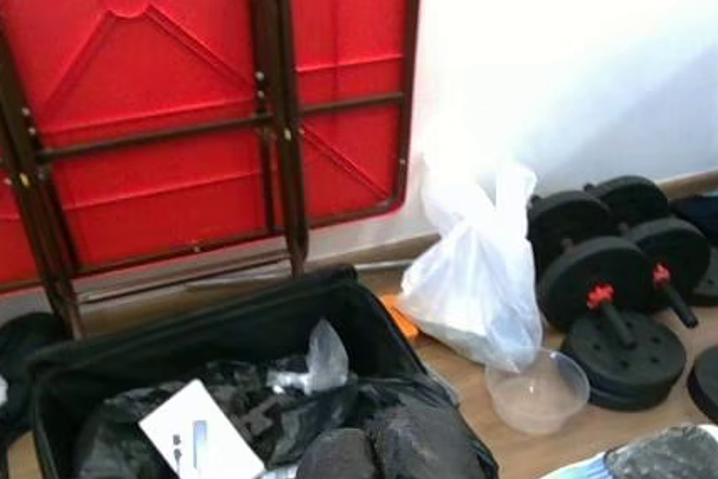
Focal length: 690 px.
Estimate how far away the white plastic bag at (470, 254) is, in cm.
125.2
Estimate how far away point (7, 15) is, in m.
0.88
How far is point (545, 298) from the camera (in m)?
1.25
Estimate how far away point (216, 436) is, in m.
0.90
